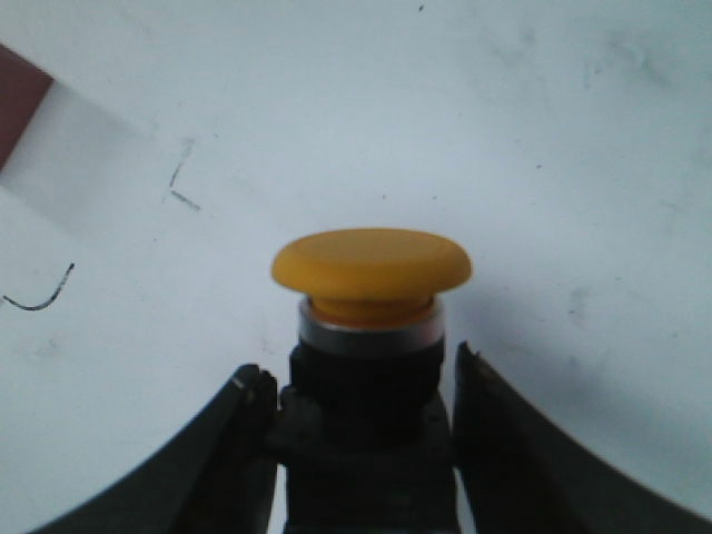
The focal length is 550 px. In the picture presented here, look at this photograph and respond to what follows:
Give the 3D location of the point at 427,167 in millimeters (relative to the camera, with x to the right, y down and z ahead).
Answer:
(32, -37, 236)

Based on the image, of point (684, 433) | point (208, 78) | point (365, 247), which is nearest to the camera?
point (365, 247)

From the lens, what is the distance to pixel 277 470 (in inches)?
2.98

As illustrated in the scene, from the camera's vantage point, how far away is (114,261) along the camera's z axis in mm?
257

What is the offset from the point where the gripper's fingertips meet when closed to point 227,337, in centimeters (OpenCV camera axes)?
(-5.9, 0.6, 13.0)

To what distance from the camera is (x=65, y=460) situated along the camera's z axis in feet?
0.831

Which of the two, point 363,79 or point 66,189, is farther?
point 66,189

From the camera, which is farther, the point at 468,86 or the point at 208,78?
the point at 208,78

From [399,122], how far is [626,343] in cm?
13.0

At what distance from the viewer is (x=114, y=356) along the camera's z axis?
0.253 meters

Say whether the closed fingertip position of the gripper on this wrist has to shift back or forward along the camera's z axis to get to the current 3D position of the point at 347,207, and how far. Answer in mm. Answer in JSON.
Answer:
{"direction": "forward", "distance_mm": 125}

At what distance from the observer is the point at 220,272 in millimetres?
249

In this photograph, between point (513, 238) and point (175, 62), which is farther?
point (175, 62)

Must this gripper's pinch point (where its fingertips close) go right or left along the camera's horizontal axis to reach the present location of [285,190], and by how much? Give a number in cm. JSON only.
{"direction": "left", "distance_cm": 3.3}

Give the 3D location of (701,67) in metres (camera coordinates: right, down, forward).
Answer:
(0.139, -0.074, 0.219)

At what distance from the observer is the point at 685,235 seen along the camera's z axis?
8.57 inches

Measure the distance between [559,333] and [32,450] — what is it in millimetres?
242

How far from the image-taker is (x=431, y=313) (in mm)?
108

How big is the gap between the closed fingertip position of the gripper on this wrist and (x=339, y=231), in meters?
0.041

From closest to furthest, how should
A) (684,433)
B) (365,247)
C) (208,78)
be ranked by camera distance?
1. (365,247)
2. (684,433)
3. (208,78)

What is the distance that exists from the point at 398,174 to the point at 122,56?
14.5 cm

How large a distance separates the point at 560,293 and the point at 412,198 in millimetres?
72

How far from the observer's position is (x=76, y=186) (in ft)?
0.863

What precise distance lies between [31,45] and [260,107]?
0.124 meters

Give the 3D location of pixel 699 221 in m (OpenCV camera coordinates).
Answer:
(0.136, -0.013, 0.217)

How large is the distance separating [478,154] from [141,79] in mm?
161

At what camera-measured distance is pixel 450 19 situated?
238 mm
